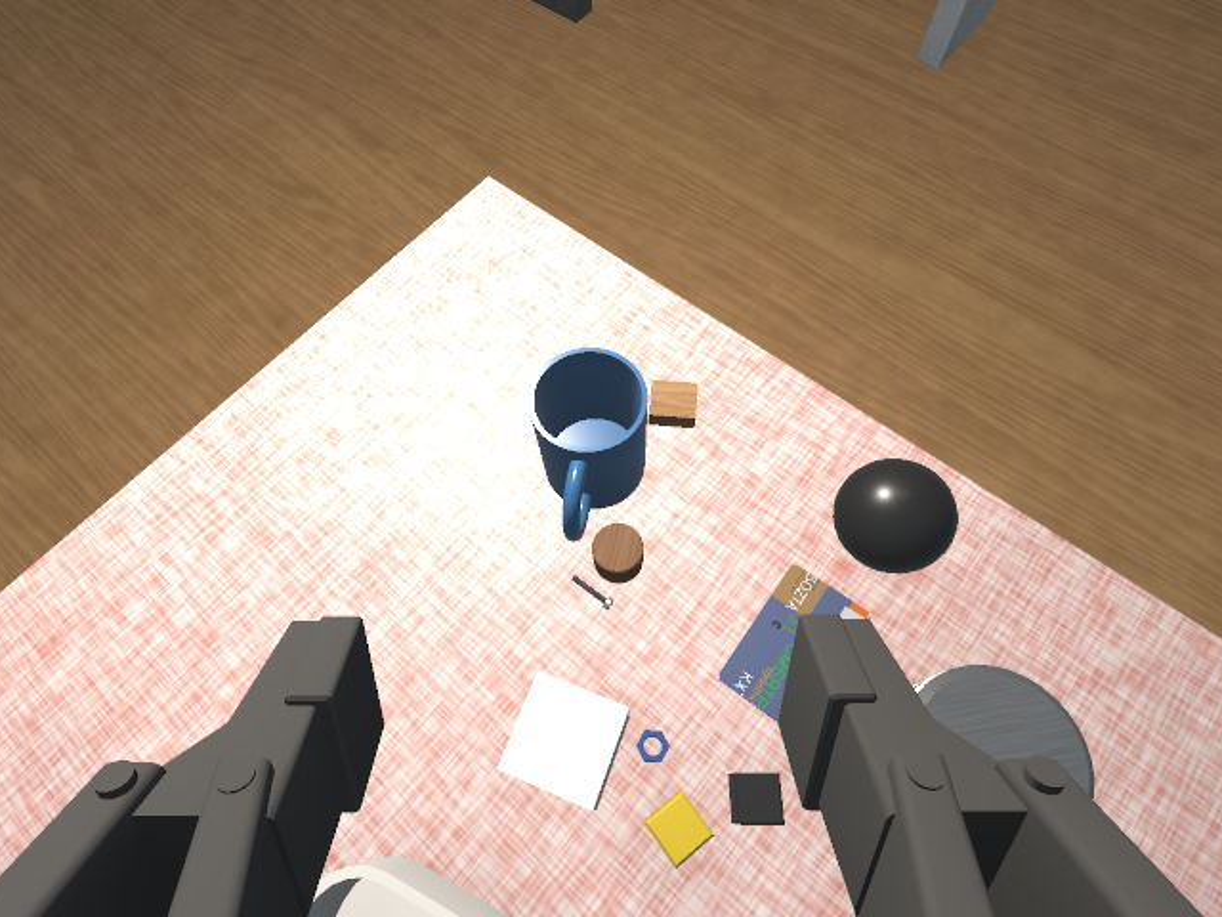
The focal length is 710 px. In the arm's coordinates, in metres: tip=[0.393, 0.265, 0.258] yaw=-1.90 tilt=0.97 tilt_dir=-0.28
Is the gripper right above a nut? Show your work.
Nut: at (663, 742)
Spot straight below the gripper: (613, 749)
Offset right in the image ≈ 0.027 m
Offset up in the image ≈ 0.006 m
Image right, in the arm's axes = (cos(yaw), sin(yaw)) = (cos(-1.90), sin(-1.90)) = (-0.323, -0.946)
Image up, in the arm's axes = (-sin(yaw), cos(yaw)) = (0.946, -0.323)
Move = offset right · image right + offset up · image up = 0.027 · (-0.323, -0.946) + 0.006 · (0.946, -0.323) = (-0.003, -0.027) m
Goal = tip + move = (0.393, 0.265) + (-0.003, -0.027) = (0.390, 0.238) m
Distance to move = √((-0.003)² + (-0.027)²) = 0.027 m
Lined up (within 0.02 m)? 0.027 ≥ 0.02, so no
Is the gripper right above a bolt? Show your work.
Bolt: at (594, 593)
Spot straight below the gripper: (613, 749)
Offset right in the image ≈ -0.011 m
Offset up in the image ≈ 0.090 m
Image right, in the arm's axes = (cos(yaw), sin(yaw)) = (cos(-1.90), sin(-1.90)) = (-0.323, -0.946)
Image up, in the arm's axes = (-sin(yaw), cos(yaw)) = (0.946, -0.323)
Move = offset right · image right + offset up · image up = -0.011 · (-0.323, -0.946) + 0.090 · (0.946, -0.323) = (0.089, -0.019) m
Goal = tip + move = (0.393, 0.265) + (0.089, -0.019) = (0.482, 0.246) m
Distance to move = √(0.089² + (-0.019)²) = 0.091 m
Lined up (within 0.02 m)? 0.091 ≥ 0.02, so no
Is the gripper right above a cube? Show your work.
Cube: at (678, 830)
Spot straight below the gripper: (613, 749)
Offset right in the image ≈ 0.032 m
Offset up in the image ≈ -0.037 m
Image right, in the arm's axes = (cos(yaw), sin(yaw)) = (cos(-1.90), sin(-1.90)) = (-0.323, -0.946)
Image up, in the arm's axes = (-sin(yaw), cos(yaw)) = (0.946, -0.323)
Move = offset right · image right + offset up · image up = 0.032 · (-0.323, -0.946) + (-0.037) · (0.946, -0.323) = (-0.045, -0.018) m
Goal = tip + move = (0.393, 0.265) + (-0.045, -0.018) = (0.348, 0.247) m
Distance to move = √((-0.045)² + (-0.018)²) = 0.048 m
Lined up (within 0.02 m)? 0.048 ≥ 0.02, so no
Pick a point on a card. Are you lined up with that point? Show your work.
Card: at (774, 639)
Spot straight below the gripper: (613, 749)
Offset right in the image ≈ 0.095 m
Offset up in the image ≈ 0.063 m
Image right, in the arm's axes = (cos(yaw), sin(yaw)) = (cos(-1.90), sin(-1.90)) = (-0.323, -0.946)
Image up, in the arm's axes = (-sin(yaw), cos(yaw)) = (0.946, -0.323)
Move = offset right · image right + offset up · image up = 0.095 · (-0.323, -0.946) + 0.063 · (0.946, -0.323) = (0.029, -0.110) m
Goal = tip + move = (0.393, 0.265) + (0.029, -0.110) = (0.422, 0.155) m
Distance to move = √(0.029² + (-0.110)²) = 0.114 m
Lined up (within 0.02 m)? 0.114 ≥ 0.02, so no
